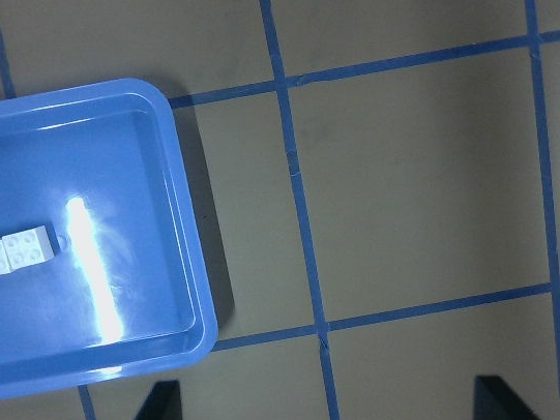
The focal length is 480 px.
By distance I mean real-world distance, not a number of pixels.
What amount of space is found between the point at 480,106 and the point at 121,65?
33.4cm

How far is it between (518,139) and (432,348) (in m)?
0.22

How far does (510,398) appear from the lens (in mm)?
126

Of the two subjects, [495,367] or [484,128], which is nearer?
[484,128]

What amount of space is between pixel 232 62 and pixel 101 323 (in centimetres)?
28.1

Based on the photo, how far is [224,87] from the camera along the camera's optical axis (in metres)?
0.45

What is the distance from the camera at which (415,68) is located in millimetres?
443

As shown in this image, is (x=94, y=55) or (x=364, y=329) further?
(x=364, y=329)

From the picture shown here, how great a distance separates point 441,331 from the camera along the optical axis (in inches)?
18.85

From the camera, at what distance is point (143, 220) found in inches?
18.12

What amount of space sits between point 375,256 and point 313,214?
0.241ft

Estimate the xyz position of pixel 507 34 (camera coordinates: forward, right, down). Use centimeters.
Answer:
(43.9, 20.9, -16.1)

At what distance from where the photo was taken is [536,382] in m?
0.49

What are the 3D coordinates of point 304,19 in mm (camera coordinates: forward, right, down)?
(436, 22, -173)

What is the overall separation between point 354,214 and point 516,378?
0.24 m

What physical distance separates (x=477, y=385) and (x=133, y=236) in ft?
1.25

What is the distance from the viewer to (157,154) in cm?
45.0

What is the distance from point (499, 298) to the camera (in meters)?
0.47

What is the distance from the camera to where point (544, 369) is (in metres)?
0.49

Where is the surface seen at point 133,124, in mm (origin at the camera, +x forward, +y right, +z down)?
(443, -134, -78)

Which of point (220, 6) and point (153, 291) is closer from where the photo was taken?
point (220, 6)
